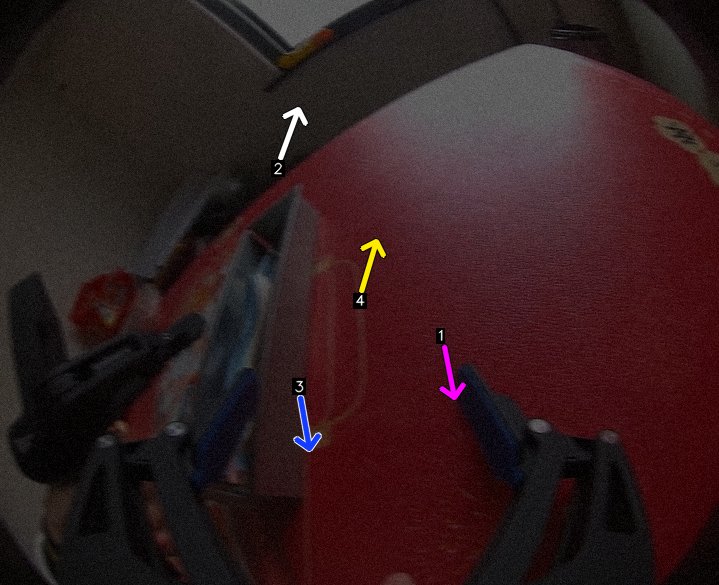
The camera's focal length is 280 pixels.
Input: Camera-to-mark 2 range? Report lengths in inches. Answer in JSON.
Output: {"value_in": 37.1}
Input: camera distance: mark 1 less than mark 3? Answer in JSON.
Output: {"value": true}
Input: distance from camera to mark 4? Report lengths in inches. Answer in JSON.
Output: {"value_in": 8.2}
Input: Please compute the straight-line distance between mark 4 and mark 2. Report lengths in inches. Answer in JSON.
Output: {"value_in": 42.3}
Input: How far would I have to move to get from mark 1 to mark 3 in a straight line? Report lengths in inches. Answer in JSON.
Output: {"value_in": 3.6}
